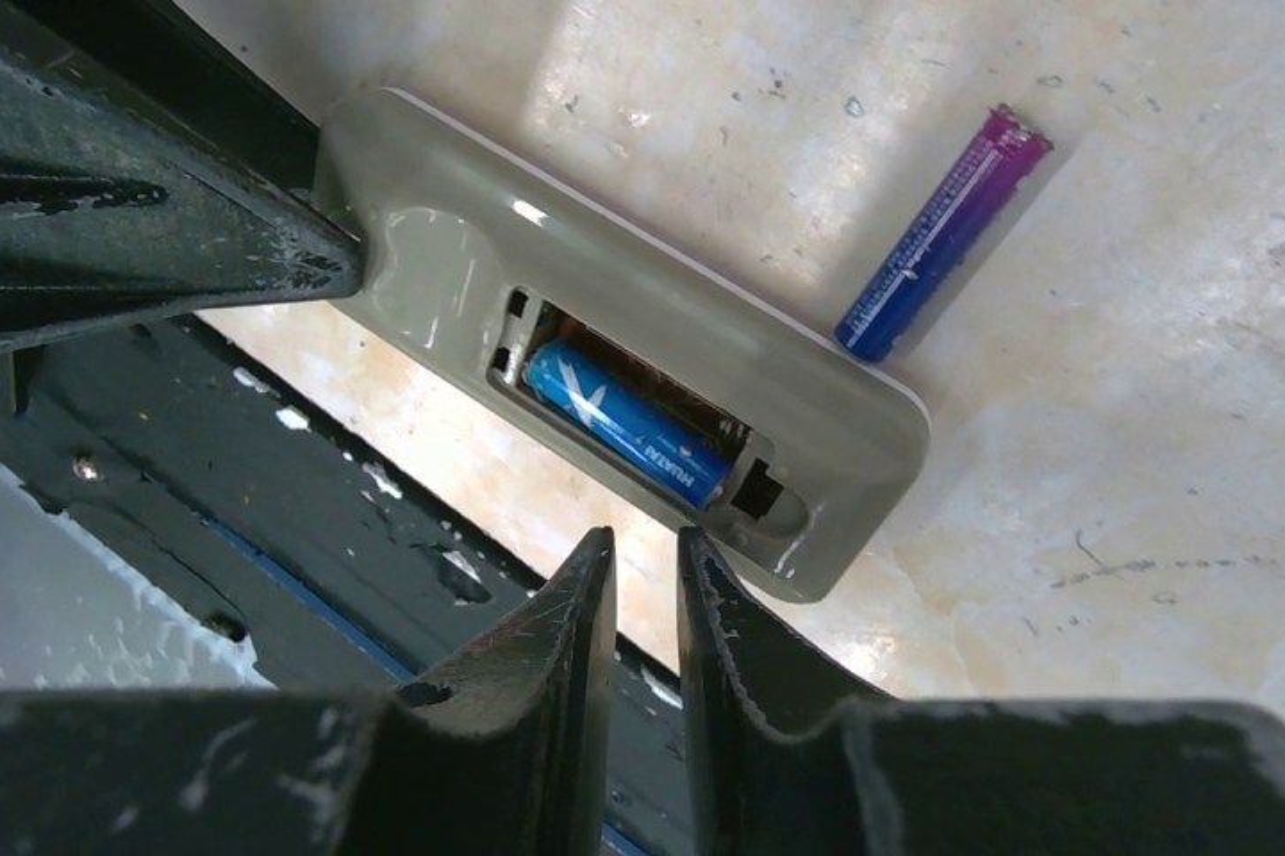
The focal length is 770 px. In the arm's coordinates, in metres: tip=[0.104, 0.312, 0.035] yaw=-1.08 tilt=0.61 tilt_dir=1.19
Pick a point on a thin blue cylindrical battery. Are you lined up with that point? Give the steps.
Thin blue cylindrical battery: at (621, 419)
Where the gripper would land, going straight down: (658, 526)
Offset right in the image ~ -0.005 m
Offset up in the image ~ 0.024 m
Image right, in the arm's axes = (cos(yaw), sin(yaw)) = (cos(-1.08), sin(-1.08)) = (0.471, -0.882)
Image up, in the arm's axes = (-sin(yaw), cos(yaw)) = (0.882, 0.471)
Move = offset right * image right + offset up * image up = -0.005 * (0.471, -0.882) + 0.024 * (0.882, 0.471) = (0.019, 0.016) m
Target = tip + move = (0.104, 0.312) + (0.019, 0.016) = (0.123, 0.328) m
Length of the move = sqrt(0.019**2 + 0.016**2) = 0.025 m
Lined up (within 0.02 m)? 0.025 >= 0.02, so no
